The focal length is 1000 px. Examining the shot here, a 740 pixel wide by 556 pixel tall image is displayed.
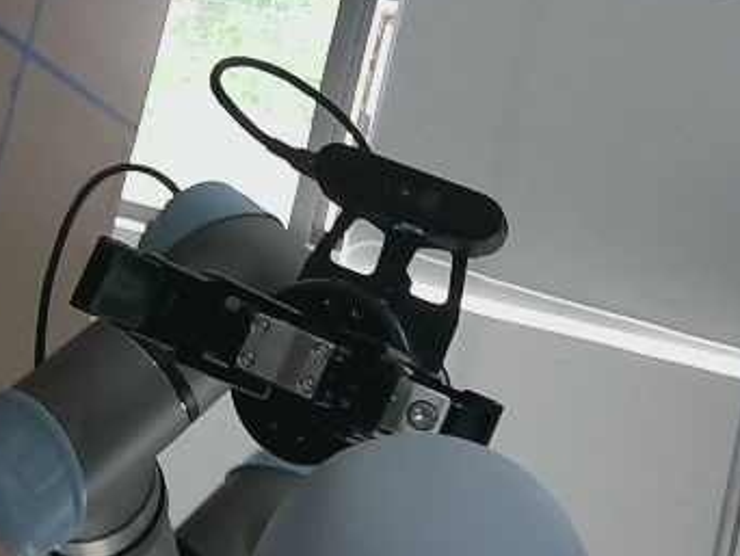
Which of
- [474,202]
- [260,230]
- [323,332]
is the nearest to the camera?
[323,332]

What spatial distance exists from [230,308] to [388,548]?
8.42 inches

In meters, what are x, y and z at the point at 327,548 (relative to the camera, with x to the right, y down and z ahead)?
(-0.006, 0.038, 0.142)

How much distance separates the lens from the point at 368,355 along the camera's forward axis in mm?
387

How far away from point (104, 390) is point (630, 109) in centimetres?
202.6

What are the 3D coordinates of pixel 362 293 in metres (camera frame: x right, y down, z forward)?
(-0.003, 0.006, 0.418)

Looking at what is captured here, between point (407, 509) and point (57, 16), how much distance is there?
1.055m

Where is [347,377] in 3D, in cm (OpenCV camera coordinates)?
(-0.9, 3.8, 38.0)

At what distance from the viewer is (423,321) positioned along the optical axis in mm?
472

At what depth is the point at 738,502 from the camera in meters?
1.386

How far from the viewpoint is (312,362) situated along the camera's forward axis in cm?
36.6

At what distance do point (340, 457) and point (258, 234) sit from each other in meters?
0.423

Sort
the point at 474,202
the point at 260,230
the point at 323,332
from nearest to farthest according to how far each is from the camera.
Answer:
the point at 323,332 → the point at 474,202 → the point at 260,230

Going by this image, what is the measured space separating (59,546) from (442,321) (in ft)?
0.903

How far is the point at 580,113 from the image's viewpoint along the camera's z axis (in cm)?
238.0

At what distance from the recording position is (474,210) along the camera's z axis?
17.66 inches

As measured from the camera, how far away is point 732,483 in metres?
1.396

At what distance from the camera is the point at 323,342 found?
1.229 ft

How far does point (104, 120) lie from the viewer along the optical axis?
130.1 cm

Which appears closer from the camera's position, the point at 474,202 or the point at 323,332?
the point at 323,332

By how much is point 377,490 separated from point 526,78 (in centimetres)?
232.8

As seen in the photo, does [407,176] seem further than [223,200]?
No
